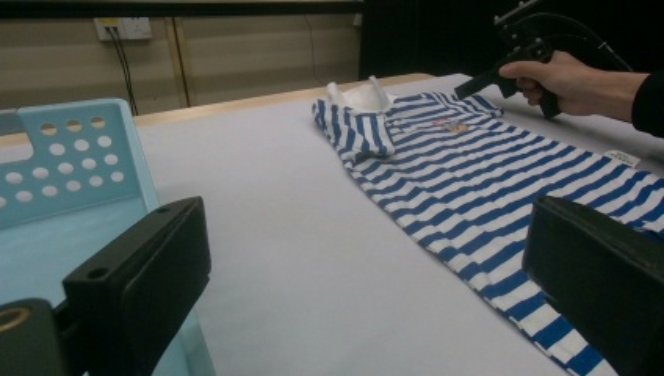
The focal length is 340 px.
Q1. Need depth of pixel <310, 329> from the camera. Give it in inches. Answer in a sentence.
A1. The distance between the lens and pixel <310, 329> is 7.7 in.

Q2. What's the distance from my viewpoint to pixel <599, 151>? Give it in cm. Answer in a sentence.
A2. From the viewpoint of this photo, pixel <599, 151> is 41.2 cm away.

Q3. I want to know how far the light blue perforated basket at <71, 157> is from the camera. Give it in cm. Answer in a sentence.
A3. The distance between the lens and the light blue perforated basket at <71, 157> is 25.3 cm.

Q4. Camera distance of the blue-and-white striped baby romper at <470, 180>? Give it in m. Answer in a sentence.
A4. The blue-and-white striped baby romper at <470, 180> lies at roughly 0.341 m from the camera.

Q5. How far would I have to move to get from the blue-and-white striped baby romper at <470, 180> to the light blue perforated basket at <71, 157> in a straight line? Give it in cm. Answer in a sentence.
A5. Taking depth into account, the blue-and-white striped baby romper at <470, 180> and the light blue perforated basket at <71, 157> are 34.7 cm apart.

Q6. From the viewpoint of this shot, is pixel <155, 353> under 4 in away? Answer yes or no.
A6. Yes.

